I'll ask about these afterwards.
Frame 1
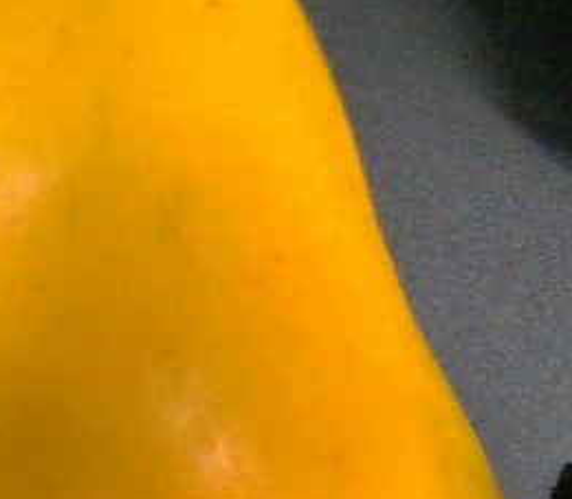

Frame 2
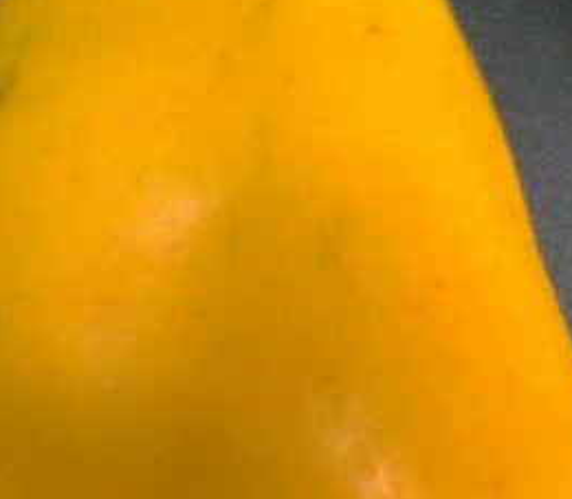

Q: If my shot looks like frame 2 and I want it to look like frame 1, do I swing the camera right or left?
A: right
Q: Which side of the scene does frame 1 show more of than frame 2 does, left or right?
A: right
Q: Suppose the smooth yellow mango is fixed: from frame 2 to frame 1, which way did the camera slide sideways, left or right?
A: right
